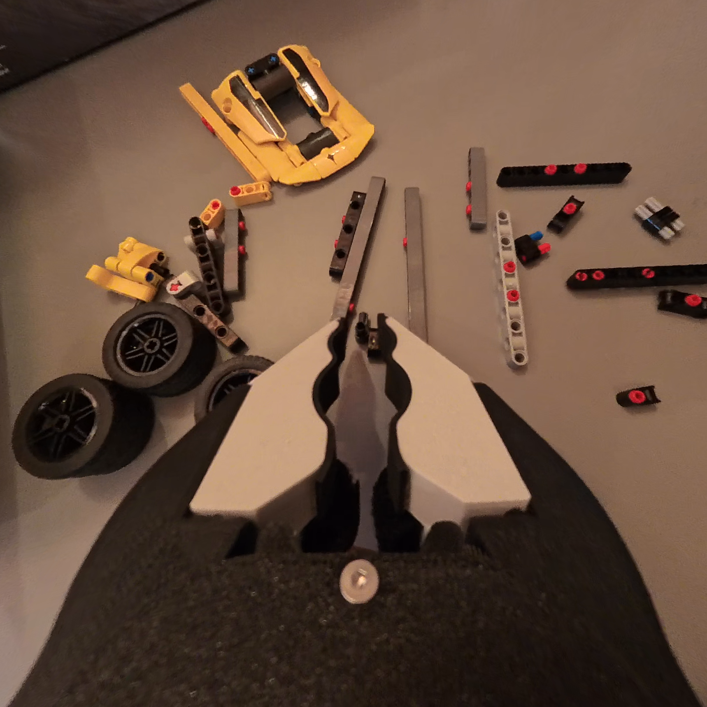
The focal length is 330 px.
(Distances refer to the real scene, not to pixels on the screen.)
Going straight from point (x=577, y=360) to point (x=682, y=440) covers 5.4 centimetres.
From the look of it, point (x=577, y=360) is 15.7 centimetres from the camera.
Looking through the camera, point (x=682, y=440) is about 14.2 centimetres away.
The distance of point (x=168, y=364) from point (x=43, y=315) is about 10.1 centimetres.
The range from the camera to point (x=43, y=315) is 19.2 centimetres.
